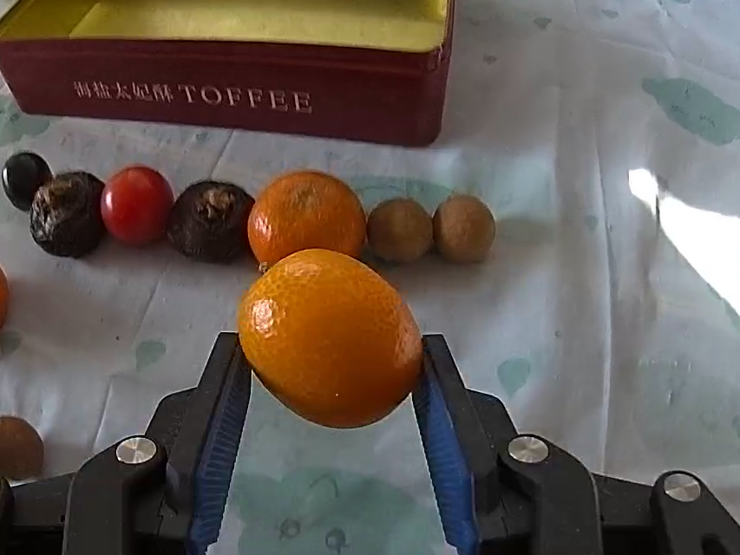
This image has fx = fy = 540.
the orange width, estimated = 3.8 cm
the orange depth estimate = 9.8 cm
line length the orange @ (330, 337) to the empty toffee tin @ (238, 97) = 15.5 cm
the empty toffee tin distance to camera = 22.8 cm
